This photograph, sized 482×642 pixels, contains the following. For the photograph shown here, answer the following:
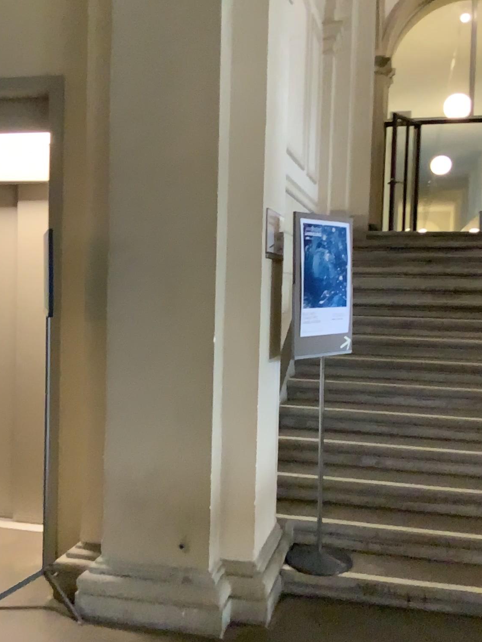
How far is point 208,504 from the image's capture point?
3115 mm

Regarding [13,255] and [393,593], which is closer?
[393,593]

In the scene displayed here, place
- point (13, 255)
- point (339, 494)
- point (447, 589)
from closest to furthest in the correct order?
1. point (447, 589)
2. point (339, 494)
3. point (13, 255)

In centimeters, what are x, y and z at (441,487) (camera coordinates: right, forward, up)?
(116, 394, -97)

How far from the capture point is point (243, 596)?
319 cm

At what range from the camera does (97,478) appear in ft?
11.1

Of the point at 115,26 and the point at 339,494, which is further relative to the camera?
the point at 339,494

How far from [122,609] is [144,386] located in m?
1.02

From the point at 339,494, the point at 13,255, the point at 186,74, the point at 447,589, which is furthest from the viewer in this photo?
the point at 13,255

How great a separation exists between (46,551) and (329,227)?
2.36 m

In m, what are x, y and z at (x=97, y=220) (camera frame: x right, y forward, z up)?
(-0.69, 3.24, 0.48)

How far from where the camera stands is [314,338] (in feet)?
11.4

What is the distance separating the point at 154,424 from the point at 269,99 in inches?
63.7

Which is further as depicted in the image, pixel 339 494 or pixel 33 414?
pixel 33 414

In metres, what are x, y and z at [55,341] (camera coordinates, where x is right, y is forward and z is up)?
(-1.03, 3.78, -0.11)

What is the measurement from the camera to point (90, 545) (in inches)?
134

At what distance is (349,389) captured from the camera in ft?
16.0

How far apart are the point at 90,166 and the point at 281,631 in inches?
95.6

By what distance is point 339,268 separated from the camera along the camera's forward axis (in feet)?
11.9

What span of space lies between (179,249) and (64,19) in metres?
1.57

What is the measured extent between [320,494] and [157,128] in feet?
7.48

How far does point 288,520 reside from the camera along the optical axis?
3909 millimetres

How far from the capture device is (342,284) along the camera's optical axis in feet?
12.0
